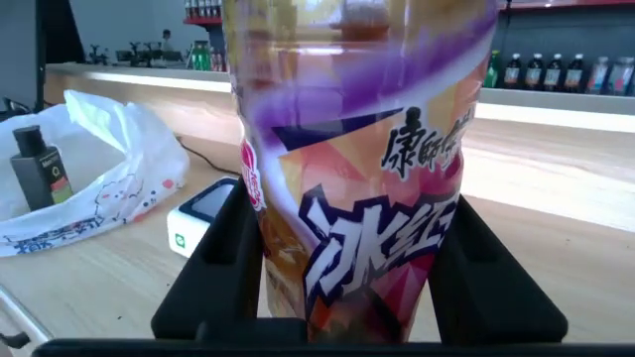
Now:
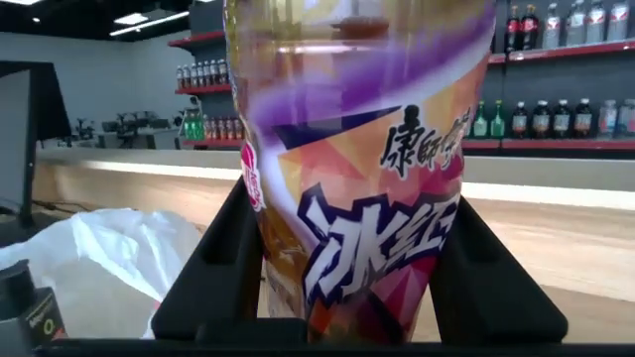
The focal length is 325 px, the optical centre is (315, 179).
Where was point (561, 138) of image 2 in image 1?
[550, 91]
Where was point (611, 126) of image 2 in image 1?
[599, 84]
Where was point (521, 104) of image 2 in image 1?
[516, 56]
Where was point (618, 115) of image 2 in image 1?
[609, 73]
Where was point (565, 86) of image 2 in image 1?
[563, 40]
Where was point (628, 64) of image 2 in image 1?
[628, 20]
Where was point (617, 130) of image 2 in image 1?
[605, 88]
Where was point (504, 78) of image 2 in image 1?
[507, 29]
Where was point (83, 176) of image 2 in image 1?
[87, 86]
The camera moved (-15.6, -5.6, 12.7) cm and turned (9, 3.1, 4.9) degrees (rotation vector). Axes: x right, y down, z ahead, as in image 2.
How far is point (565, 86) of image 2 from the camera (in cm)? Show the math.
Same point in image 1: (563, 40)
Lens distortion: small
Corrected for the turn = (563, 40) rotated by (-9, -3.1, -4.9) degrees = (514, 83)
Parallax in x = 514 - 565 = -51 px
Pixels from centre = 514 - 315 = 199 px
Depth = (focal length * move right - pixels from centre * move ahead) / parallax = (325 * (-15.6) - 199 * 12.7) / (-51) = (-5070 - 2527.3) / (-51) = -7597.3 / (-51) = 149.0 cm
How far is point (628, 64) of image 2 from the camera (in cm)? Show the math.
Same point in image 1: (628, 20)
Lens distortion: small
Corrected for the turn = (628, 20) rotated by (-9, -3.1, -4.9) degrees = (567, 63)
Parallax in x = 567 - 628 = -61 px
Pixels from centre = 567 - 315 = 252 px
Depth = (focal length * move right - pixels from centre * move ahead) / parallax = (325 * (-15.6) - 252 * 12.7) / (-61) = (-5070 - 3200.4) / (-61) = -8270.4 / (-61) = 135.6 cm
